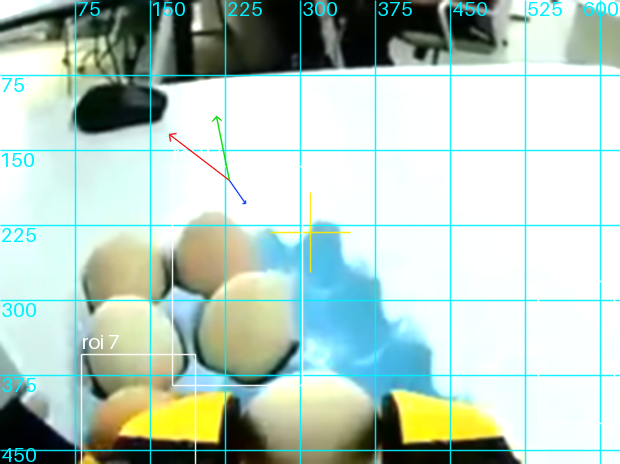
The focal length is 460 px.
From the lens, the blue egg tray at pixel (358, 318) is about twenty-one centimetres away.
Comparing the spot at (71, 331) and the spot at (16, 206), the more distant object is the spot at (16, 206).
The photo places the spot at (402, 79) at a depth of fifty-eight centimetres.
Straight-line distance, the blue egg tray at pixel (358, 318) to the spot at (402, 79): forty-five centimetres.
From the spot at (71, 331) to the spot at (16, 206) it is fifteen centimetres.
